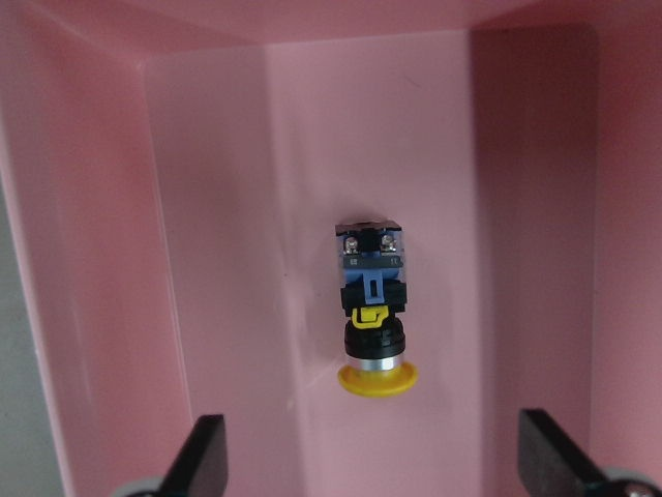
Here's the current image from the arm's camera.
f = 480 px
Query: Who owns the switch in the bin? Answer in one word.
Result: Unknown
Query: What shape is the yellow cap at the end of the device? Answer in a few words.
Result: Round, like a mushroom head
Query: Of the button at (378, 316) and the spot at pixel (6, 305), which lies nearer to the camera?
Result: Pretty sure it's the button at (378, 316).
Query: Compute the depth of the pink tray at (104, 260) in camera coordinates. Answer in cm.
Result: It's roughly 19.4 centimeters from the lens.
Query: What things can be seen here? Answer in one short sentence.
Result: A push-button switch in a pink bin, two dark gripper fingers, and a bit of grey surface outside the bin.
